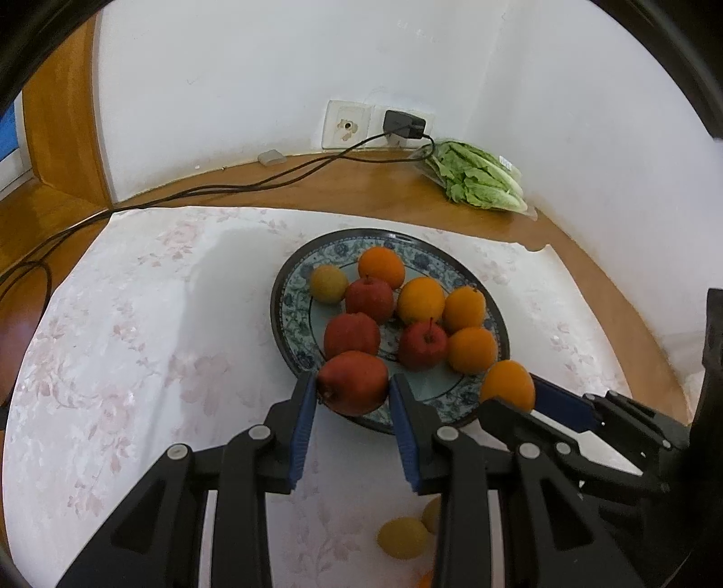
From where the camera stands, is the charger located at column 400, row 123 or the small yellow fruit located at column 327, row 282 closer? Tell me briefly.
Looks like the small yellow fruit.
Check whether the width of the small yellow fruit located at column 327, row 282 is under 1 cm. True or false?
False
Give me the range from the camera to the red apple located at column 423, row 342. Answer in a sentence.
The depth is 15.6 cm.
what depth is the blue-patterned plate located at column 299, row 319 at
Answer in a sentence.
It's roughly 17.5 cm from the lens.
